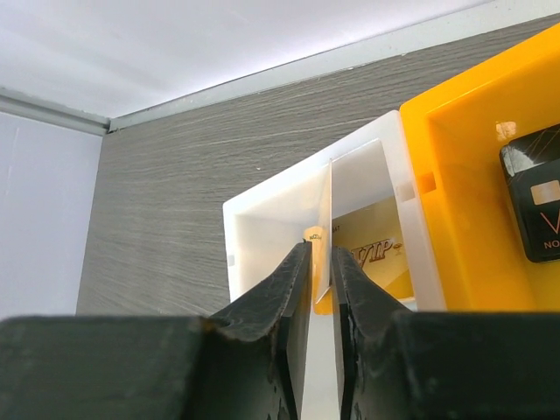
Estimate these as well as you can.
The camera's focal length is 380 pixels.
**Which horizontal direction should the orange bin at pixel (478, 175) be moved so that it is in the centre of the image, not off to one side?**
Left.

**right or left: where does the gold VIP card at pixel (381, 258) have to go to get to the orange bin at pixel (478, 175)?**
Right.

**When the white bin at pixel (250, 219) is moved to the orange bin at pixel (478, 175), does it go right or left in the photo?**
Right.

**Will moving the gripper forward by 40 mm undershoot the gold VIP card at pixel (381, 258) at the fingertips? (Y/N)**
N.

